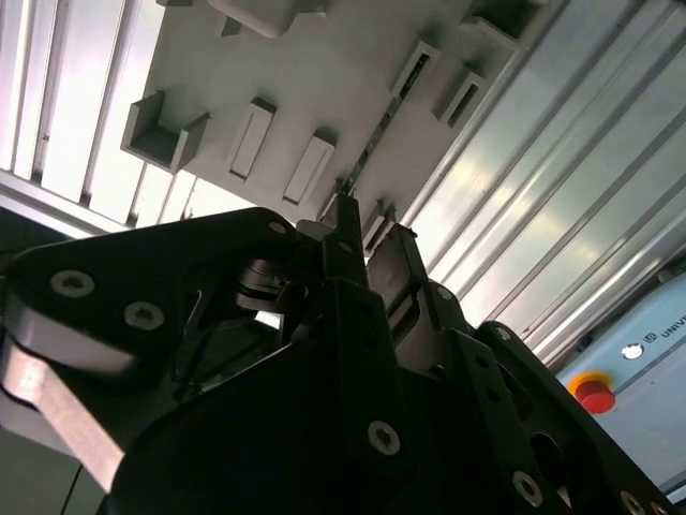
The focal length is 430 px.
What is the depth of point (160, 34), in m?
0.272
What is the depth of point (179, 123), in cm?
30.2
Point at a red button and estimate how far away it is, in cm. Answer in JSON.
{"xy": [596, 397], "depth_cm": 35.9}
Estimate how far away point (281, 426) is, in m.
0.068
